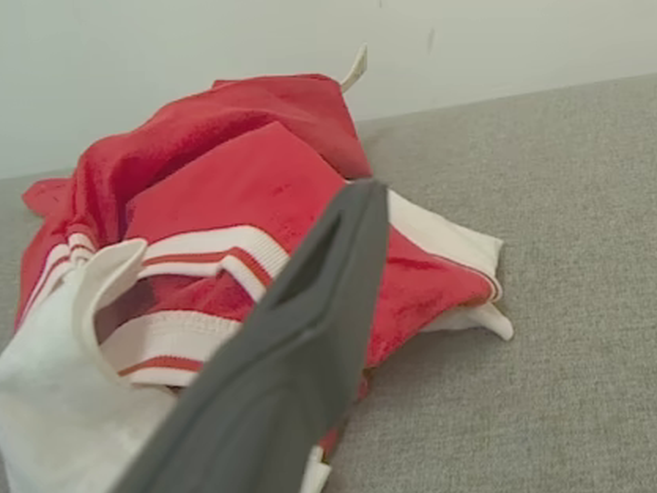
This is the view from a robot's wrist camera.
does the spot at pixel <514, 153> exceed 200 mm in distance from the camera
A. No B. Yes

B

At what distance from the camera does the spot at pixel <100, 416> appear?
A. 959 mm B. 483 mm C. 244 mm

C

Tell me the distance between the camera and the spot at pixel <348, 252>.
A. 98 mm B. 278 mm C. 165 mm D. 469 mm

A

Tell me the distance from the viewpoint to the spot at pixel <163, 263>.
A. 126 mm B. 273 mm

B

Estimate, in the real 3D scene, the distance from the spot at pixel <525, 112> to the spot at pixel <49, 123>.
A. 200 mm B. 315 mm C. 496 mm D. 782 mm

C

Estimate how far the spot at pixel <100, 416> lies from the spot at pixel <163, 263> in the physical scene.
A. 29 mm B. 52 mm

B

